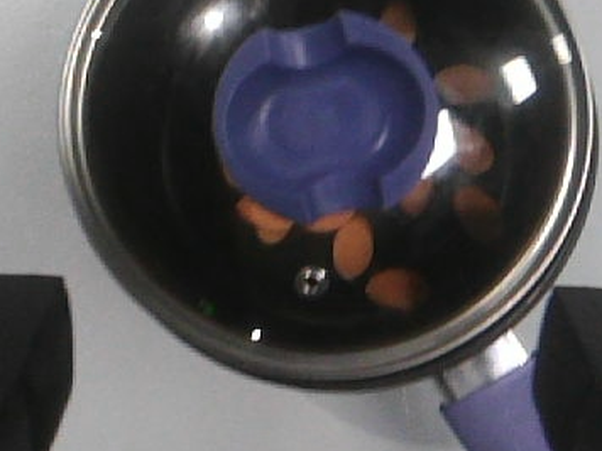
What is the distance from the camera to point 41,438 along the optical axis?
98 mm

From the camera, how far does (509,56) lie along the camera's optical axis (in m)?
0.26

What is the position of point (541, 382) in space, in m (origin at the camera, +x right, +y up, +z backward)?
(0.031, -0.020, -0.109)

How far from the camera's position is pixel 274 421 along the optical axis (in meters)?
0.37

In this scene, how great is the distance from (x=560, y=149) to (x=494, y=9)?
5.0 centimetres

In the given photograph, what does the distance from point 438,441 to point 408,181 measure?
172 millimetres

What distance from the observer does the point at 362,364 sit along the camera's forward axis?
26.6 cm

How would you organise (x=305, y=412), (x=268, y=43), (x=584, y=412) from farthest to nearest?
(x=305, y=412), (x=268, y=43), (x=584, y=412)

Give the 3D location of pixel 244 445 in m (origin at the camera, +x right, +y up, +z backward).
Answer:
(-0.024, -0.094, -0.368)

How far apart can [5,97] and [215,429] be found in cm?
17.4

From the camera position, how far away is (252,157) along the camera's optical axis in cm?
22.6

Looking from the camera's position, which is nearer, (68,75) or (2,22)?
(68,75)

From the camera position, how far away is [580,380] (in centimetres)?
9.5

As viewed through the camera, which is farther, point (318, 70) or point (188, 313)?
point (188, 313)

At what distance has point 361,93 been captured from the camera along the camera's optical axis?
227mm

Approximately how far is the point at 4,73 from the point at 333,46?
0.20 meters

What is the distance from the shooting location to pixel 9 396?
3.31 inches

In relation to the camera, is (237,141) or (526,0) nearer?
(237,141)

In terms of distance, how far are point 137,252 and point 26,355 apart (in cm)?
19.0

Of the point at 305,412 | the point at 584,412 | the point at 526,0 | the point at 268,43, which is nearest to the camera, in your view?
the point at 584,412

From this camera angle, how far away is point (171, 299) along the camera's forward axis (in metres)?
0.28

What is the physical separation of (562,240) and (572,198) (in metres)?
0.01

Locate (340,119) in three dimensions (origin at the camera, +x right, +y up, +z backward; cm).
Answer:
(1.1, 2.9, -22.8)
